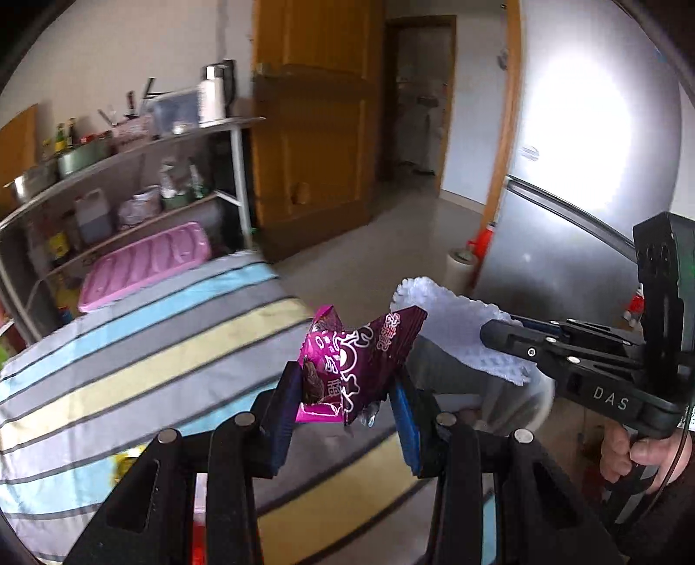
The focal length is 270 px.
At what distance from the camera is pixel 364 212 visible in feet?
5.337

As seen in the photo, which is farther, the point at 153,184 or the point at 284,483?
the point at 153,184

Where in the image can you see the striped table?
(130,370)

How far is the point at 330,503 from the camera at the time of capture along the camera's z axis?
152 millimetres

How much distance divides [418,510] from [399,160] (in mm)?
3345

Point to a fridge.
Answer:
(587, 217)

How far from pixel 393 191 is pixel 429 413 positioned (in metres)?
2.609

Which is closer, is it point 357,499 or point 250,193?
point 357,499

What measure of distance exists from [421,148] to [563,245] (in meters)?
3.288

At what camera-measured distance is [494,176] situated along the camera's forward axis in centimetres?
99.3

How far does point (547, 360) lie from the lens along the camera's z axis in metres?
0.103

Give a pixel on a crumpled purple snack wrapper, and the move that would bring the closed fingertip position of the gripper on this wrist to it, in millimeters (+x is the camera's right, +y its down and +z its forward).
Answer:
(352, 352), offset (3, -16, -38)

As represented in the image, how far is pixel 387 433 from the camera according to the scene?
19.9cm

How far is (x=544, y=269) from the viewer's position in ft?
1.886

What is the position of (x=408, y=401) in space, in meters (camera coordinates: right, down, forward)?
(0.023, 0.035, 0.086)

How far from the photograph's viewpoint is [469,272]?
92.3 cm

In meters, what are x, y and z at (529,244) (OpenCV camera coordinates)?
(0.503, -0.146, 0.586)

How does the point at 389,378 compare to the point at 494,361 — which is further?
the point at 494,361

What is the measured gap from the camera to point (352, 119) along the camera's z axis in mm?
1183

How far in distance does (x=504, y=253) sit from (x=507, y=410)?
0.483 m
